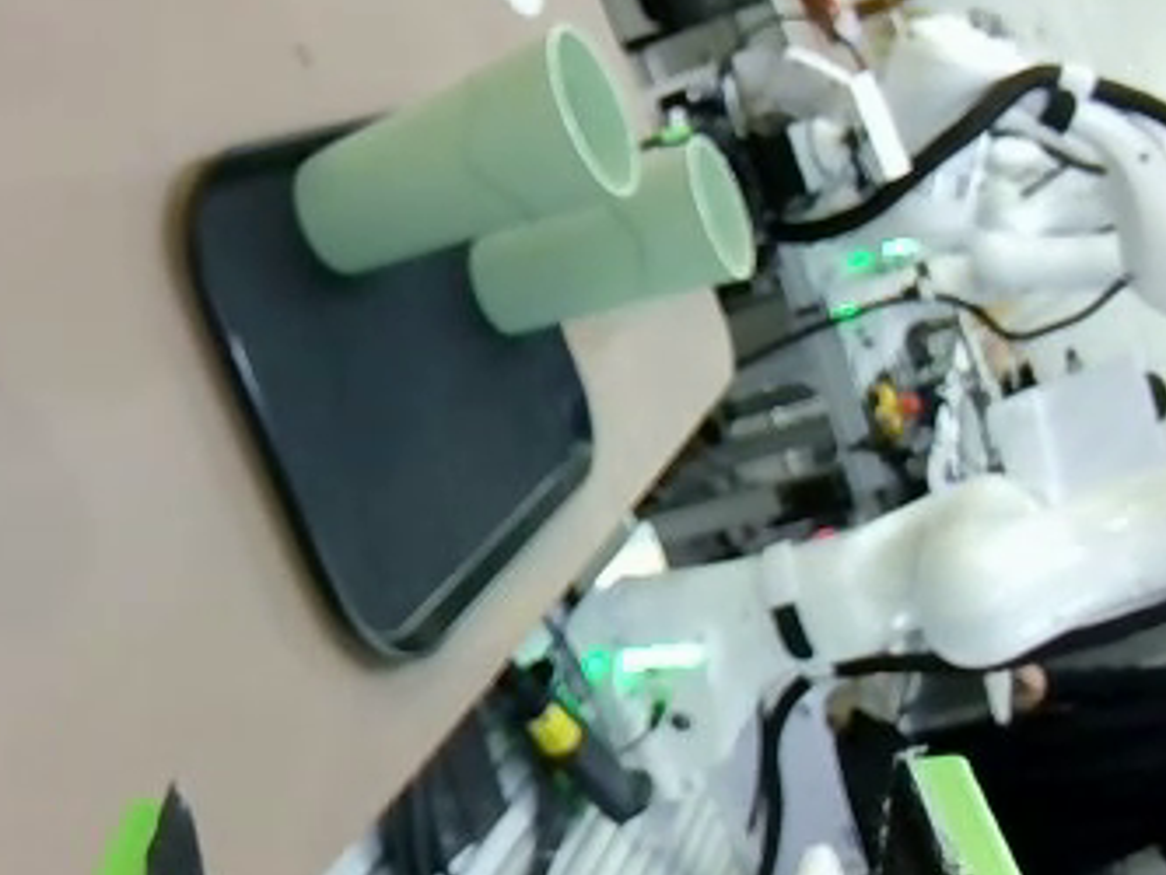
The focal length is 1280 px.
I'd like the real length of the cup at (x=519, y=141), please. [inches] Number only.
6.8

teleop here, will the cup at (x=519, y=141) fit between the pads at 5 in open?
yes

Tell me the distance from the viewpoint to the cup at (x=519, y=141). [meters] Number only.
0.565

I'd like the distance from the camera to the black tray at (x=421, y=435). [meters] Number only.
0.692

